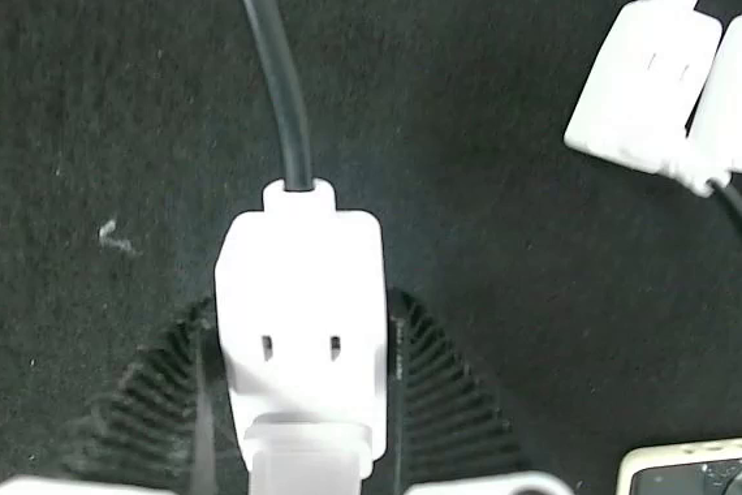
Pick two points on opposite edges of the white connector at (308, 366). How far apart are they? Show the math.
Real size ~ 3.1 cm
Edges: (227, 370), (386, 363)
Size in the image = sqrt((386 - 227)**2 + (370 - 363)**2) = 159 px
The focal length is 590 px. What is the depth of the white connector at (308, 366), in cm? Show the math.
Distance from the camera = focal length * real size / size in the image = 590 * 3.1 / 159 = 11.5 cm
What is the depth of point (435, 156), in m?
0.21
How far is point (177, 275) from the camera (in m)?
0.21
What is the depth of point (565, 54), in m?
0.20
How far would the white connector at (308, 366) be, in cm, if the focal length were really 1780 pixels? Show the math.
Distance from the camera = focal length * real size / size in the image = 1780 * 3.1 / 159 = 34.7 cm
